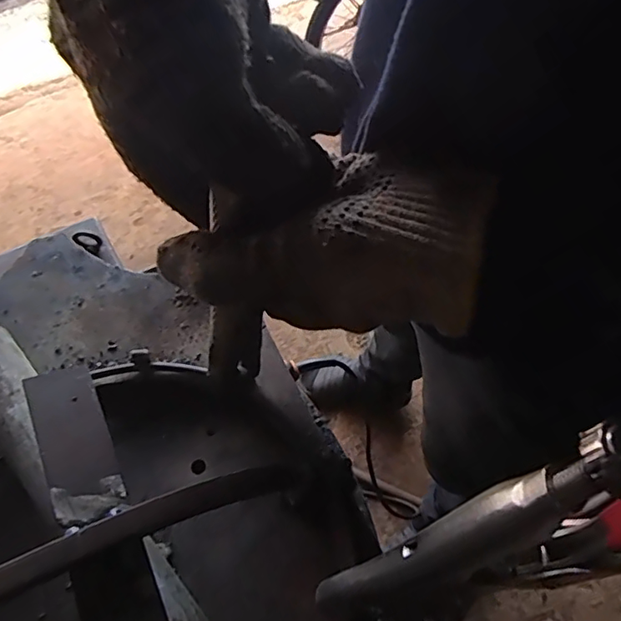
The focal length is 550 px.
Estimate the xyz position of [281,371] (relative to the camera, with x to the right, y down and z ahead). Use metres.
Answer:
(-0.017, 0.036, 0.327)

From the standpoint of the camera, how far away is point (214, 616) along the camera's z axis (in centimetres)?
26.2

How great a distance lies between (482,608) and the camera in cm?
100.0

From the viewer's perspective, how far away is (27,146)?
6.014ft

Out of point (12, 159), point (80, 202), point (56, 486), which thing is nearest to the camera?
point (56, 486)

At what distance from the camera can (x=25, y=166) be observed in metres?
1.755

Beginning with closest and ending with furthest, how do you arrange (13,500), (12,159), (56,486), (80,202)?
1. (56,486)
2. (13,500)
3. (80,202)
4. (12,159)

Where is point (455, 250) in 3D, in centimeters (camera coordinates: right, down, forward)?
(5.3, -2.2, 20.2)

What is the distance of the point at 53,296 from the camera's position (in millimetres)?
362

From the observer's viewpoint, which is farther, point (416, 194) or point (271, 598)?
point (271, 598)

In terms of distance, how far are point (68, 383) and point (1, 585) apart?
0.257 feet

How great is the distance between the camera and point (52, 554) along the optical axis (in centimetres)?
18.2

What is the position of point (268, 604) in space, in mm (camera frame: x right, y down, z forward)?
(-21, 144, 267)

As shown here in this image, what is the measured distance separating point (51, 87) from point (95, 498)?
7.540 ft

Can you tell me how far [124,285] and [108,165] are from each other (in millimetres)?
1486

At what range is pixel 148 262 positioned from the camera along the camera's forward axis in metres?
1.416

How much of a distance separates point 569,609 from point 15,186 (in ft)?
5.845

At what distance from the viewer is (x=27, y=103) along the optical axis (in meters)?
2.032

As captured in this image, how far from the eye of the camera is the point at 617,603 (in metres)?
1.005

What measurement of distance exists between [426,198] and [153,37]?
0.111 m

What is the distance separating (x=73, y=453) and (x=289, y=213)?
0.417ft

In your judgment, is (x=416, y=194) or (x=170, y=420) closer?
(x=416, y=194)
